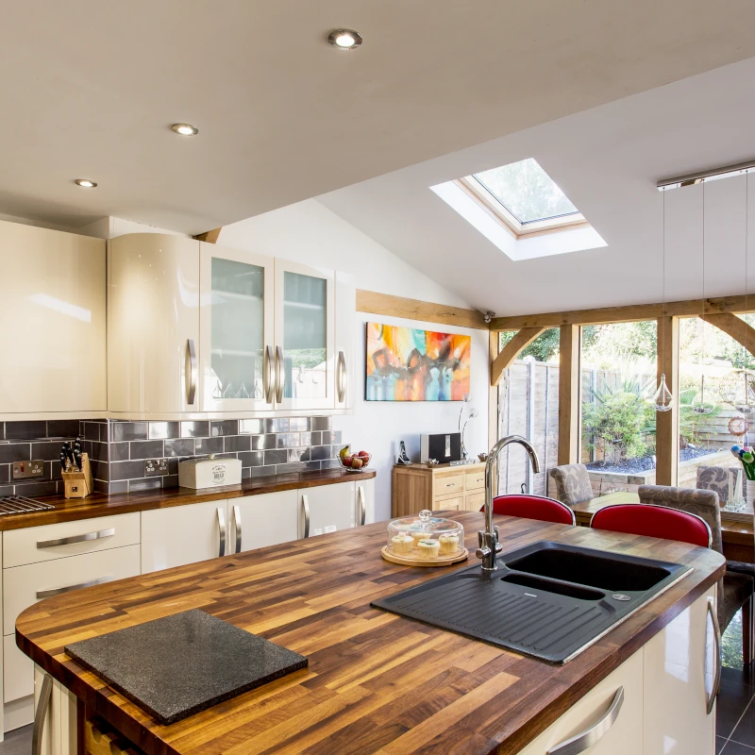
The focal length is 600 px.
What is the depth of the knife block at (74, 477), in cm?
302.0
